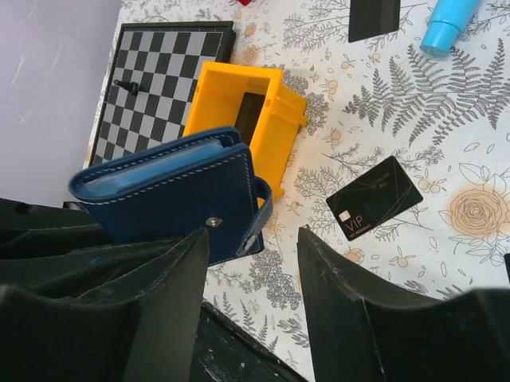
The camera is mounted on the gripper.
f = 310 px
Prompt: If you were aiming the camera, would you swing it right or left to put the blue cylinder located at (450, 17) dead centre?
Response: right

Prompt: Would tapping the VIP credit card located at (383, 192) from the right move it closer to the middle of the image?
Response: yes

